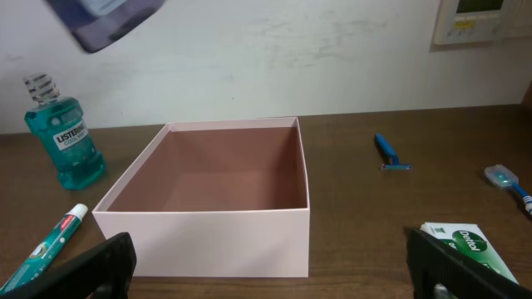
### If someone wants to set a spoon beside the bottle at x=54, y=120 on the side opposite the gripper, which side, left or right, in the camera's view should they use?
left

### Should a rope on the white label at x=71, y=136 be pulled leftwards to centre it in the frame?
no

